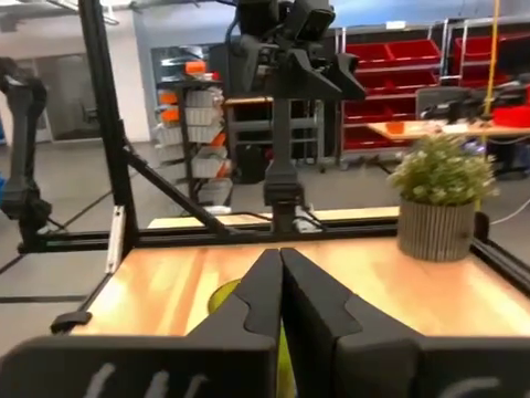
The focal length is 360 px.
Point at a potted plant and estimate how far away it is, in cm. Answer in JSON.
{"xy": [443, 176], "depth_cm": 61.9}
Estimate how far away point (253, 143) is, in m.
4.006
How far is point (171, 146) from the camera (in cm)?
280.6
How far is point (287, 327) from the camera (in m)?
0.090
